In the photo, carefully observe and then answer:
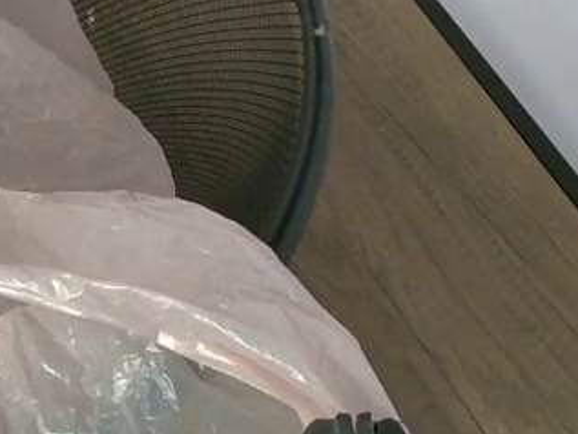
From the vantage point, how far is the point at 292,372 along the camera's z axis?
0.097 meters

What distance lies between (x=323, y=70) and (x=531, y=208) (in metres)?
0.369

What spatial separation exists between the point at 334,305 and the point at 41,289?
0.322 metres

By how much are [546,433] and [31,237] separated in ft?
1.255

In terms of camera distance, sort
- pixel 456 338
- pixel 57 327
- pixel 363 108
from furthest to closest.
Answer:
1. pixel 363 108
2. pixel 456 338
3. pixel 57 327

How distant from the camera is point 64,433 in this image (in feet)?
0.463

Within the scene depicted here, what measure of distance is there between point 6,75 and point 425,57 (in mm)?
387

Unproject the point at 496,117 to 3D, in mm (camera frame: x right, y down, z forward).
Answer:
(158, -75, 529)

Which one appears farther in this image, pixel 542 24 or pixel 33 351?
pixel 542 24

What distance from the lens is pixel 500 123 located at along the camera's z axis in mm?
528

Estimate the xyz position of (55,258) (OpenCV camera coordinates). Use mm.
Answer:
(-43, 7, 134)

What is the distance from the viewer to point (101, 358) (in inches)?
5.51

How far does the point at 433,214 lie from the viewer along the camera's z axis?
481 millimetres

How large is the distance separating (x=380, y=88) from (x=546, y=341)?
212mm

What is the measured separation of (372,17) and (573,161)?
193mm

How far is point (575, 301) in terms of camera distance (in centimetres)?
47.6

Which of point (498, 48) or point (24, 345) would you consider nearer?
point (24, 345)

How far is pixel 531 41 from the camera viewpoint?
1.717ft

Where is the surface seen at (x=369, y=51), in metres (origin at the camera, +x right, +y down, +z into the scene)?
(0.061, -0.124, 0.528)

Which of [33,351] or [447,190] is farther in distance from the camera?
[447,190]

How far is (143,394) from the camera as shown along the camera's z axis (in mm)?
141

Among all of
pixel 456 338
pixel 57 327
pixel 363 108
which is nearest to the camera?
pixel 57 327

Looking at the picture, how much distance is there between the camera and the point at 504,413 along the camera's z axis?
1.417 ft
